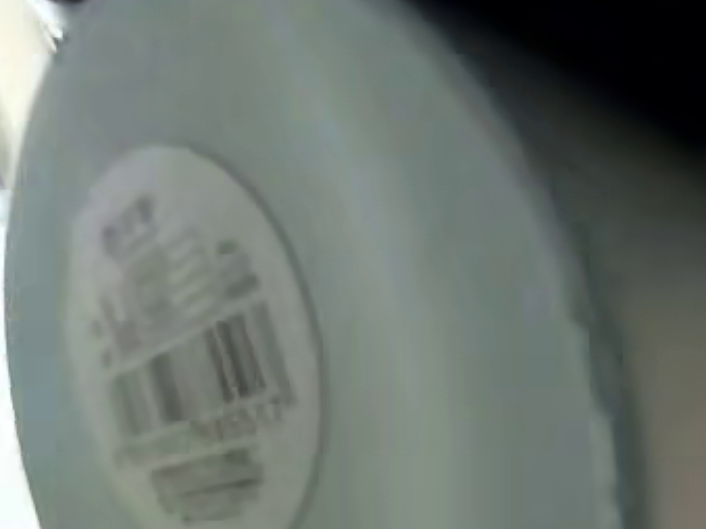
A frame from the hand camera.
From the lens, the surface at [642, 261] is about 5.1 cm away.
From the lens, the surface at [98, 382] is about 7.9 cm away.
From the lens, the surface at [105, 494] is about 8.1 cm away.
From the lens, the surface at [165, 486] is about 7.3 cm away.
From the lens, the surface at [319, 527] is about 6.1 cm away.
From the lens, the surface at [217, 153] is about 6.4 cm away.
